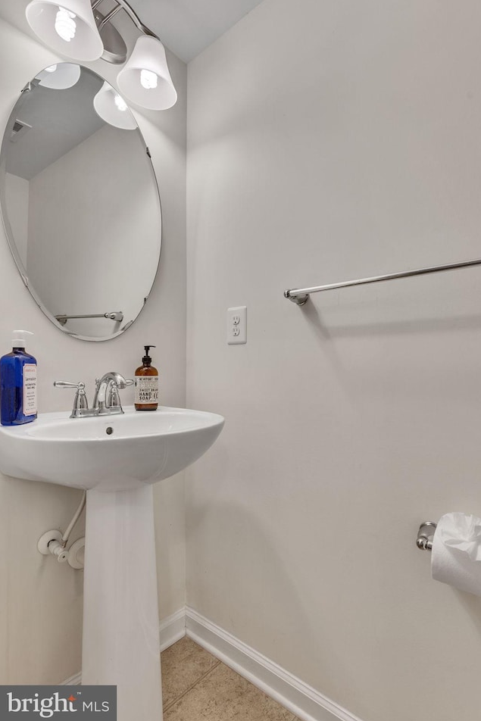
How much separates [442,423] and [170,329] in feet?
3.04

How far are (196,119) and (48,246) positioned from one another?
796 mm

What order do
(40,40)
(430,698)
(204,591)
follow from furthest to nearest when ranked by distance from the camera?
(204,591), (40,40), (430,698)

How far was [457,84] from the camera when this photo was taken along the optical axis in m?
0.85

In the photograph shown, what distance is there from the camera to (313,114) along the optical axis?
3.60 ft

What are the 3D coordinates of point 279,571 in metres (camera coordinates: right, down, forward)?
(0.11, 0.62, 1.14)

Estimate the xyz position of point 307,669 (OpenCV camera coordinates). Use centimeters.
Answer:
(18, 86, 106)

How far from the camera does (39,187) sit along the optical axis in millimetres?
1048

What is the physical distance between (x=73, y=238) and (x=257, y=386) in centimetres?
70

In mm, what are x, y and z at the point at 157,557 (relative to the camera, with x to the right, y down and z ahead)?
(-285, 675, 1318)

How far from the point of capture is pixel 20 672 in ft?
3.16

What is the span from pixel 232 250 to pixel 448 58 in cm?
73

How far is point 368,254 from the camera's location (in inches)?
38.5

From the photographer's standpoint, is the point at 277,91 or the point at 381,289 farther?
the point at 277,91

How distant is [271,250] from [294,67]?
54 centimetres

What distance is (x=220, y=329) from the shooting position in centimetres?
133

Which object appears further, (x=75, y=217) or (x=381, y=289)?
(x=75, y=217)

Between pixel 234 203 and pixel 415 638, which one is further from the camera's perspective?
pixel 234 203

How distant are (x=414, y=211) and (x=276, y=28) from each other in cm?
80

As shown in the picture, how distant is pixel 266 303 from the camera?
1193 mm

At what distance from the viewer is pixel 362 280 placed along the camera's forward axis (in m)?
0.88

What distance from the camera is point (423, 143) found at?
893 millimetres

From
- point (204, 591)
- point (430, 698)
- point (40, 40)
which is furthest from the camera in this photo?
point (204, 591)
